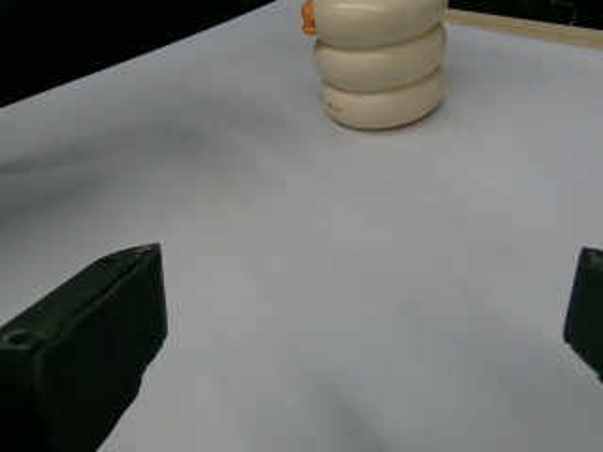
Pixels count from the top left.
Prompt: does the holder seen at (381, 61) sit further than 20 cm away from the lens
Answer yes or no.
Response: yes

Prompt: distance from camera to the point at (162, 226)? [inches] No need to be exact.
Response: Estimated at 11 in.

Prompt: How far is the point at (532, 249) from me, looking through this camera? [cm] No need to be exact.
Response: Depth: 21 cm.

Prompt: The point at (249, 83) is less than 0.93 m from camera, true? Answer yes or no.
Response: yes

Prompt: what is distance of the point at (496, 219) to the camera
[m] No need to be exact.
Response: Approximately 0.23 m.

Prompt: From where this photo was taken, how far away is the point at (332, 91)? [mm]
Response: About 319 mm from the camera.

